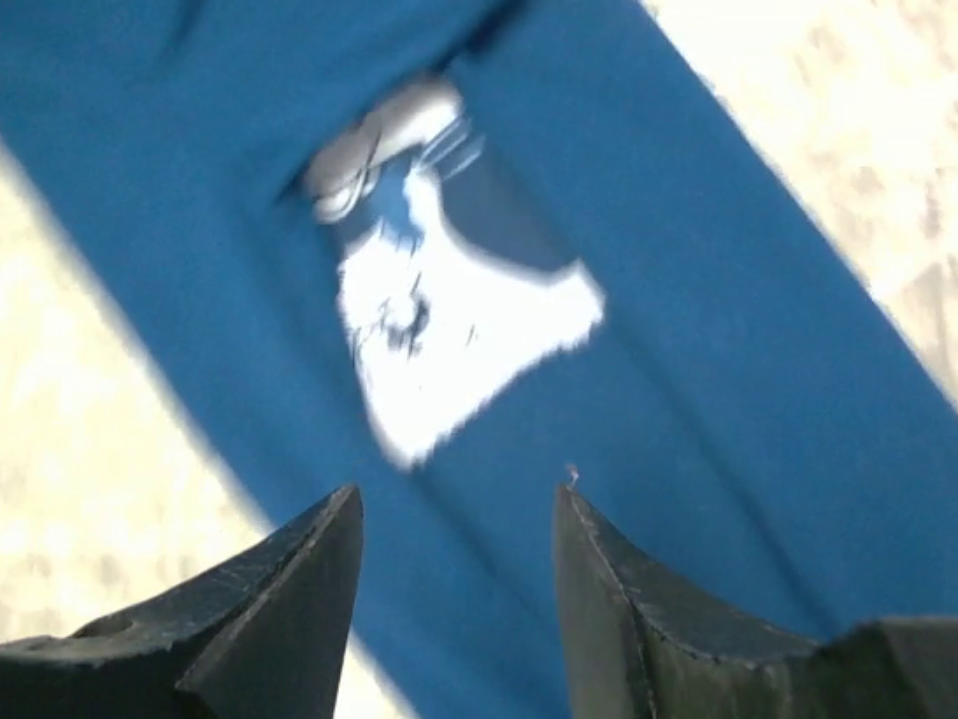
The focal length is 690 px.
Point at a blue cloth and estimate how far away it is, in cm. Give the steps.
Location: (748, 420)
Edge pixels: (240, 481), (724, 114)
Size in pixels = √((724 - 240)² + (481 - 114)²) = 607 px
Actual size ≈ 24.1 cm
Depth = focal length · actual size / size in pixels = 690 · 24.1 / 607 = 27.4 cm
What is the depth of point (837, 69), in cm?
25.1
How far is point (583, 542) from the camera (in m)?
0.109
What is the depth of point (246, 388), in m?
0.290
